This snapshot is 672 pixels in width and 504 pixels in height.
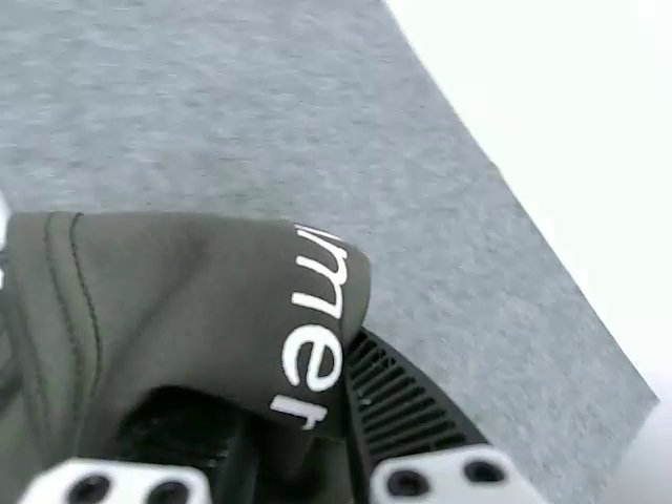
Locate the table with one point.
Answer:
(495, 261)

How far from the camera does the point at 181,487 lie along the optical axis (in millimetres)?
72

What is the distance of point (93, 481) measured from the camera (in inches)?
2.86

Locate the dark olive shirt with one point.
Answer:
[159, 306]
